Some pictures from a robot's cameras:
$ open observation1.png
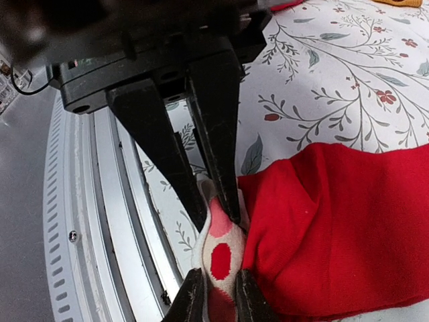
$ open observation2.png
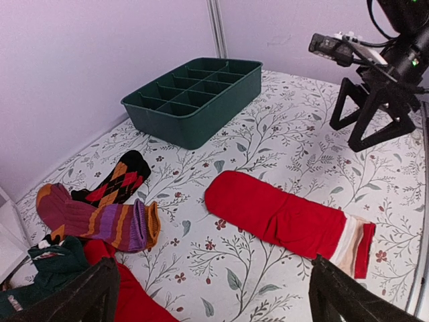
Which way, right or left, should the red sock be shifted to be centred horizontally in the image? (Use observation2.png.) left
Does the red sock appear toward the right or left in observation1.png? right
